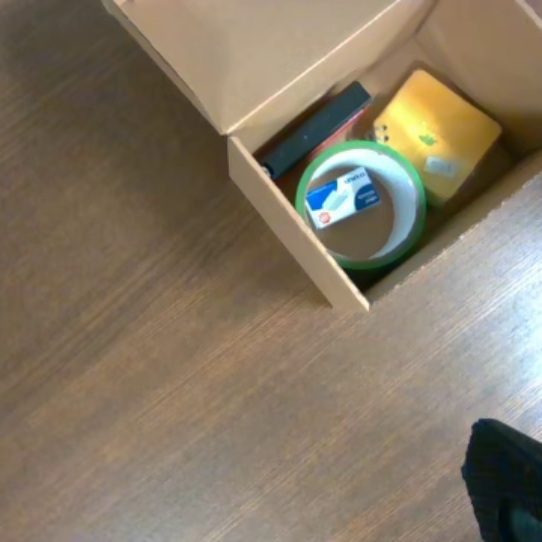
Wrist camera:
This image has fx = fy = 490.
> Camera's-eye view: which sideways move, right or left, would carry the gripper clear of the yellow notepad?
left
> To slide the yellow notepad toward the centre of the photo, which side of it should I push, right or left?
right
> Should someone behind the camera, looking the same way, grab the green tape roll with their right or left hand to avoid reaching across their body?
right
> As the wrist camera sees it, which direction, left or right, takes the gripper away from contact with the green tape roll?
left
